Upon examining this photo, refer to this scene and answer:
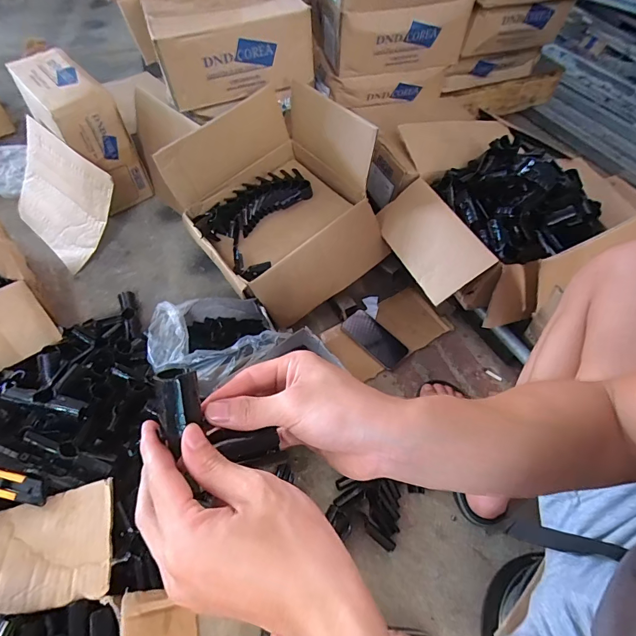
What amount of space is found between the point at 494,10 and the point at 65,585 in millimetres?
1308

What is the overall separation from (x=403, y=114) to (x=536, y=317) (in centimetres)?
65.1

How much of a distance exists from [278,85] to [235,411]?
2.861 feet

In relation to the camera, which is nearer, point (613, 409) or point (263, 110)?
point (613, 409)

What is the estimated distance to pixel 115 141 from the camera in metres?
0.915

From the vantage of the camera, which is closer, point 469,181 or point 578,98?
point 469,181

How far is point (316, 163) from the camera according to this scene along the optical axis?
35.07 inches

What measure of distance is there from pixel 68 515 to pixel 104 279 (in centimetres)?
55.4

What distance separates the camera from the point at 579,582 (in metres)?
0.393

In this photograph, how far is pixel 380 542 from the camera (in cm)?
61.2

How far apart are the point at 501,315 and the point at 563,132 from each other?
3.386 feet

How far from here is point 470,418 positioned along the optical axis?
28.1 centimetres

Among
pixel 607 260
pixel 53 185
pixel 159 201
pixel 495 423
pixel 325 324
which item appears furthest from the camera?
pixel 159 201

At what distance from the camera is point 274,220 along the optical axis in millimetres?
871

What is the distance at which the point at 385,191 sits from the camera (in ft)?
2.906

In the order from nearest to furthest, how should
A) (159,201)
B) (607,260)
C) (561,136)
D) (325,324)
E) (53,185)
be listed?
(607,260), (325,324), (53,185), (159,201), (561,136)

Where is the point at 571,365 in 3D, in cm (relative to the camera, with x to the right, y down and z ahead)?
(32.2, 6.1, 48.9)

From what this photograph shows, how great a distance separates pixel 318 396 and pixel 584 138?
1572 millimetres

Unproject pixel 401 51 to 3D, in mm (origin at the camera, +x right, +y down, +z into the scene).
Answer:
(195, -621, 881)

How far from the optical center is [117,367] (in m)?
0.641

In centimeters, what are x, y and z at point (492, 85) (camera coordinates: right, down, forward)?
(50.8, -67.6, 110.5)

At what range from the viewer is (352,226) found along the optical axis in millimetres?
766

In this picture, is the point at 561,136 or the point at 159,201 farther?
the point at 561,136
